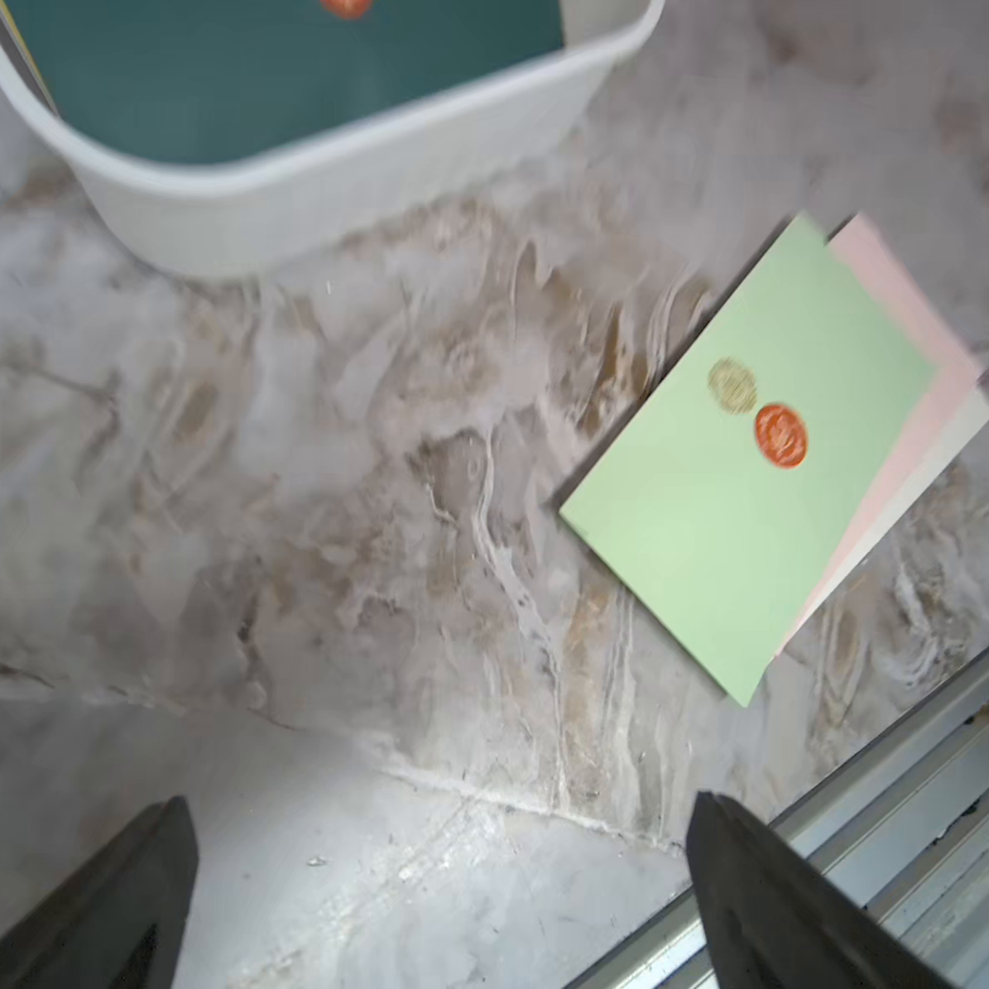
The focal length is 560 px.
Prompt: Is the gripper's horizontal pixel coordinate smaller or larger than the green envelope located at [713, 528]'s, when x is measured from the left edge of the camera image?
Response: smaller

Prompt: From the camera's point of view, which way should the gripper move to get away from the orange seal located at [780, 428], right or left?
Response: left

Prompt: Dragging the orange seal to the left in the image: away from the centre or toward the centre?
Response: toward the centre

